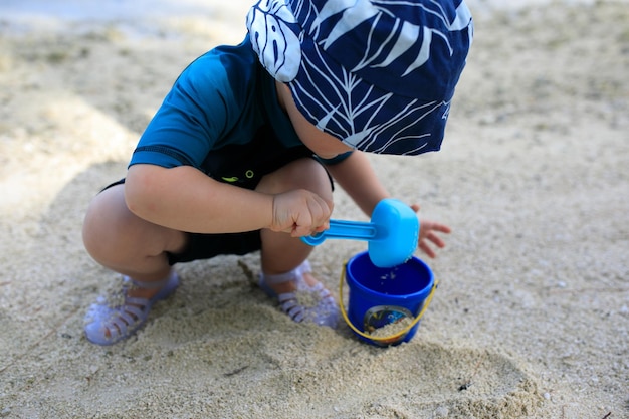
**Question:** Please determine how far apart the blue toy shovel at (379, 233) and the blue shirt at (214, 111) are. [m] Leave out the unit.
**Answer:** 0.29

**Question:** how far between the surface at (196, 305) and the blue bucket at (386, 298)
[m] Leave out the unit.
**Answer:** 0.29

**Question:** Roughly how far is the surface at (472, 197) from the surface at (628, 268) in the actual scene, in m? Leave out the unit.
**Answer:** 0.33

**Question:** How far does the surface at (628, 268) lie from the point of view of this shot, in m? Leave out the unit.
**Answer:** 1.49

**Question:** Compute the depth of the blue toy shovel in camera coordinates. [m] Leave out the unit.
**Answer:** 1.28

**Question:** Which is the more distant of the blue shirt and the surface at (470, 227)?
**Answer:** surface at (470, 227)

